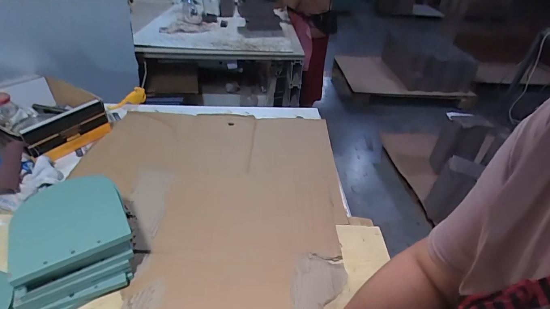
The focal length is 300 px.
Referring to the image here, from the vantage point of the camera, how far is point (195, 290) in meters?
0.493

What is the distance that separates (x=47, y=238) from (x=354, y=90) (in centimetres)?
237.0

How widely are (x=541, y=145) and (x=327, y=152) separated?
746mm

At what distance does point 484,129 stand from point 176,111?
5.401 feet

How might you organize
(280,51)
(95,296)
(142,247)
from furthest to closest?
1. (280,51)
2. (142,247)
3. (95,296)

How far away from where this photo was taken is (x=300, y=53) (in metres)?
1.299

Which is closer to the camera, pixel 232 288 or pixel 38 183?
pixel 232 288

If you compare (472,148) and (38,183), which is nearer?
(38,183)

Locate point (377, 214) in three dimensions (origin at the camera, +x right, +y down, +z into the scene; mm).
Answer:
(646, 380, 1916)

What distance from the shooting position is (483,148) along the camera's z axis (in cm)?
174.9

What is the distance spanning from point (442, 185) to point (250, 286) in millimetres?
1486

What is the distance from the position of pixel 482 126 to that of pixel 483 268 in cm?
177.5

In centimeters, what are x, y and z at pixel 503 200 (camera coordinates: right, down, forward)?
(16.9, 3.4, 22.4)

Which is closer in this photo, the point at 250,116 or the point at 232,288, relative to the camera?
the point at 232,288

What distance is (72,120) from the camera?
2.509 ft

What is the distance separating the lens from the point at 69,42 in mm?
1067

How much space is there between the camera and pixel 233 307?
47.6 cm

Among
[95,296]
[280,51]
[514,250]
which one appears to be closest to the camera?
[514,250]

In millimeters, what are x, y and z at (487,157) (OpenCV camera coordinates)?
(1219, 15, 1738)

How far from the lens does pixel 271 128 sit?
935mm

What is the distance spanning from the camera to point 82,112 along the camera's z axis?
0.780m

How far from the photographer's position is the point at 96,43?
1.098 meters

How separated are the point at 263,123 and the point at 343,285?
0.547m
